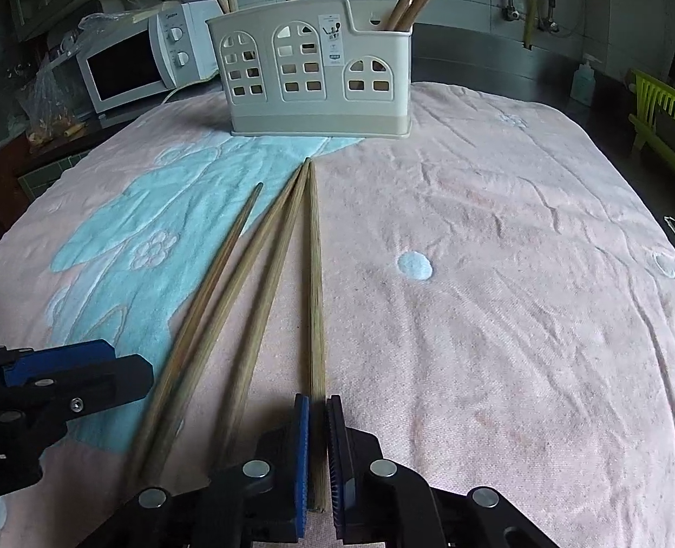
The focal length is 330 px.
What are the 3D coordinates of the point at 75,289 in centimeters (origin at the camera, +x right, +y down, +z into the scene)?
(-18.9, 0.4, 18.8)

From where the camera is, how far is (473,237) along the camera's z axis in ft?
0.637

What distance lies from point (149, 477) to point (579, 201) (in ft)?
1.133

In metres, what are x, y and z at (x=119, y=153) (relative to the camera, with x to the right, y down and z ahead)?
(-0.296, -0.181, 0.374)

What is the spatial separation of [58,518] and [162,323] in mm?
121

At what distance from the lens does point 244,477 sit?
67 mm

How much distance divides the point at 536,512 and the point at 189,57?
0.970m

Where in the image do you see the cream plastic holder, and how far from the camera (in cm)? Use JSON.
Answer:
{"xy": [314, 67], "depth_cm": 26.7}

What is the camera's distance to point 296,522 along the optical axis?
0.059m

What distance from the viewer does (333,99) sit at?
0.944ft

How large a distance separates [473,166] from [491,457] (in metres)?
0.231

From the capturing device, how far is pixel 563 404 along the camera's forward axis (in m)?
0.116

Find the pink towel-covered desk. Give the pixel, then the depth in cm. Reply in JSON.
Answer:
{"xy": [504, 278], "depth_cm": 17.0}

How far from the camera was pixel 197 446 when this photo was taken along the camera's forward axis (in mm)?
114

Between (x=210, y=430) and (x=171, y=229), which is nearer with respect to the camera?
(x=210, y=430)

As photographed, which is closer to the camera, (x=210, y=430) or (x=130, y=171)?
(x=210, y=430)

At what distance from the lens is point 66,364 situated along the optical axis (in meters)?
0.106

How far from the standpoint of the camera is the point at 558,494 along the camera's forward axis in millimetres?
89

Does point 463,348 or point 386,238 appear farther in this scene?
point 386,238
